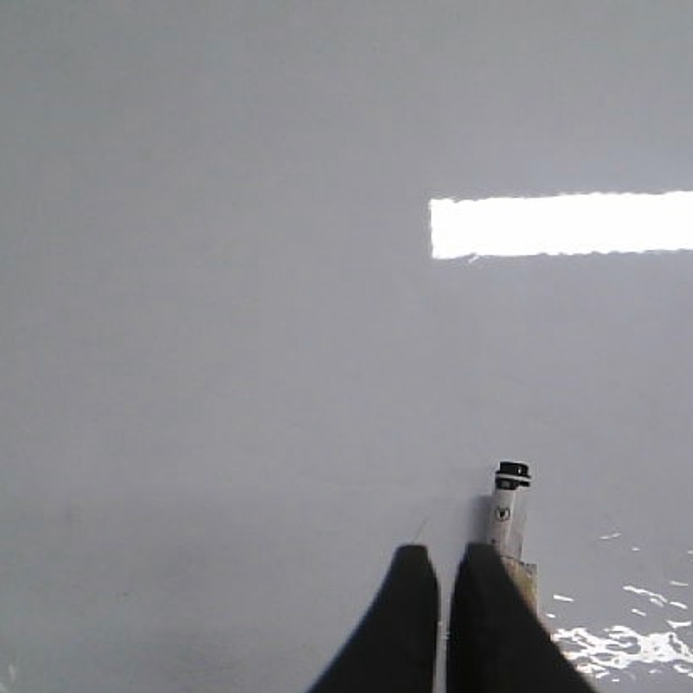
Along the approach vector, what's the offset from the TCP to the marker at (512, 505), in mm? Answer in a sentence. The approach-axis offset between the TCP and the marker at (512, 505) is 209 mm.
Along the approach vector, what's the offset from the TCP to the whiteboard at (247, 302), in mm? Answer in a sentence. The approach-axis offset between the TCP and the whiteboard at (247, 302) is 280 mm.
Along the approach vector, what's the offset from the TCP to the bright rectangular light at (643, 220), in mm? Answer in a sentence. The approach-axis offset between the TCP and the bright rectangular light at (643, 220) is 315 mm.
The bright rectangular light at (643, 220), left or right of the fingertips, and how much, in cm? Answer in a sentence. Laterally, the bright rectangular light at (643, 220) lies away from the gripper tips by 10.2 cm to the right.
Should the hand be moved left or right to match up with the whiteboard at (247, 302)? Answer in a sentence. Relative to my fingers, the whiteboard at (247, 302) is on my left.
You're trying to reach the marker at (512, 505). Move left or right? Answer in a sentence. Relative to the end effector, the marker at (512, 505) falls on the right.
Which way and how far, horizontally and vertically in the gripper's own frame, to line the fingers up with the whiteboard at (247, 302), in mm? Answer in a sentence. In the gripper's own frame, pointing the fingers straight at the whiteboard at (247, 302) calls for a shift of 90 mm to the left and 35 mm down.
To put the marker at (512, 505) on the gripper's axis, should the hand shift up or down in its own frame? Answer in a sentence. In the gripper's own frame, pointing straight at the marker at (512, 505) requires the gripper to move down.
